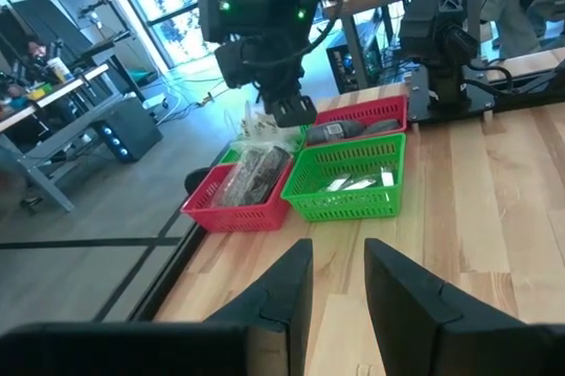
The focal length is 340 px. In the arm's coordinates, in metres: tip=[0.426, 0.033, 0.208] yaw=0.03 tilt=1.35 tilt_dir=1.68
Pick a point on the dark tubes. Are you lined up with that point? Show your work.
Dark tubes: pixel (249, 171)
Spot straight below the gripper: below the picture
Error right in the picture ≈ -0.161 m
Error up in the picture ≈ 0.367 m
Picture right, in the arm's axes = (cos(yaw), sin(yaw)) = (cos(0.03), sin(0.03)) = (1.000, 0.030)
Picture up, in the arm's axes = (-sin(yaw), cos(yaw)) = (-0.030, 1.000)
Move = error right × picture right + error up × picture up = -0.161 × (1.000, 0.030) + 0.367 × (-0.030, 1.000) = (-0.172, 0.362) m
Goal = tip + move = (0.426, 0.033) + (-0.172, 0.362) = (0.254, 0.395) m
Distance to move = √((-0.172)² + 0.362²) = 0.401 m
Lined up (within 0.02 m)? 0.401 ≥ 0.02, so no
